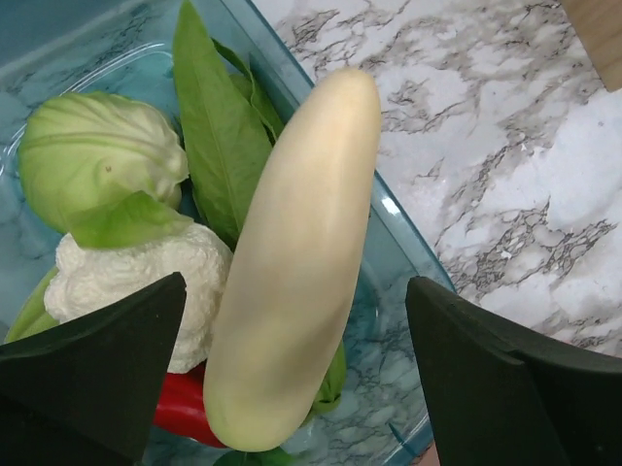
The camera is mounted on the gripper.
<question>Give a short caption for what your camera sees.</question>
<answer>Robot gripper above assorted vegetables in a clear bin</answer>
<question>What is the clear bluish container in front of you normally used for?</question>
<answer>It is normally used for holding or storing things such as food.</answer>
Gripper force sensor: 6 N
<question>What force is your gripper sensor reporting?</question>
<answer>My gripper force sensor is reporting 6 N.</answer>
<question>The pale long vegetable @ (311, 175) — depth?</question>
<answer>~158mm</answer>
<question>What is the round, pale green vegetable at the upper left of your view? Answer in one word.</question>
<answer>Cabbage</answer>
